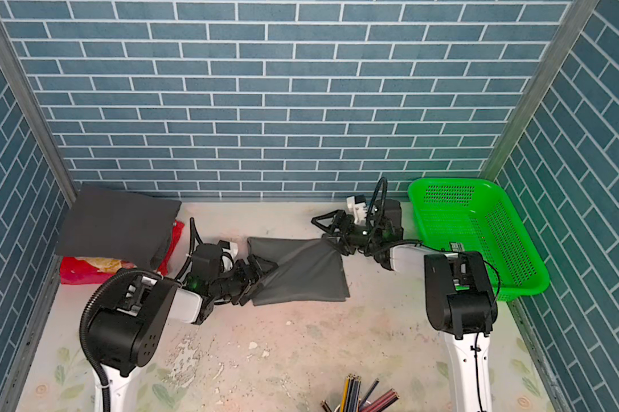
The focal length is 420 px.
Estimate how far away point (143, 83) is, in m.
0.981
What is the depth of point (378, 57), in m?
0.937
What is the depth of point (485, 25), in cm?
88.9
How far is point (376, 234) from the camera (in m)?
0.954
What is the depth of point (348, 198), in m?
1.090
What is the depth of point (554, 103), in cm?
94.7
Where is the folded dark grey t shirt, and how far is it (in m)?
(106, 222), 1.006 m
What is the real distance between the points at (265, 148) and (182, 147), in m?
0.222
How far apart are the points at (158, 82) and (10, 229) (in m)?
0.475
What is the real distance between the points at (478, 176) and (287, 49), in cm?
68.7
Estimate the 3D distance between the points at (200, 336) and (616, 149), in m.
0.910
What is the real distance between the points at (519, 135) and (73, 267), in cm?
115.9
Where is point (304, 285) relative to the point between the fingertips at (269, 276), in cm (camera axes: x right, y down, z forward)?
8.7, 2.5, 1.5
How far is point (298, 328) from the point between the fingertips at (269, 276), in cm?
14.1
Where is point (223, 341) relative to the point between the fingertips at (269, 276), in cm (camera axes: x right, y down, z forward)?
-10.5, 14.2, -6.2
